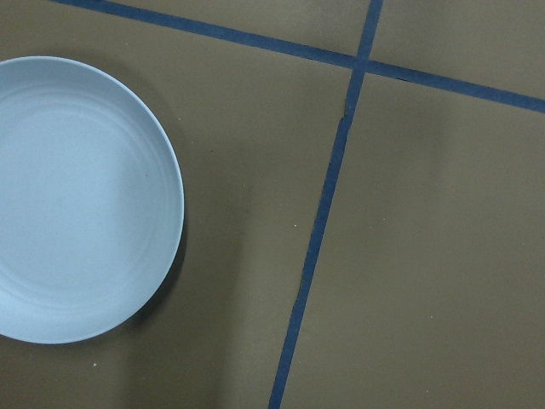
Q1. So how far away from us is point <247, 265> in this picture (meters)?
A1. It's roughly 0.333 m from the lens.

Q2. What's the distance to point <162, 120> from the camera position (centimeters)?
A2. Maybe 32.9 cm.

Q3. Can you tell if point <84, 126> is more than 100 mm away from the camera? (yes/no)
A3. yes

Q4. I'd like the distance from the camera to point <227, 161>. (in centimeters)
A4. About 32.8 cm from the camera.

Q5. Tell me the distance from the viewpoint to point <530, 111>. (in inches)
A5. The depth is 12.4 in.

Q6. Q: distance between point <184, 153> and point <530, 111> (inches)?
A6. 11.2 in

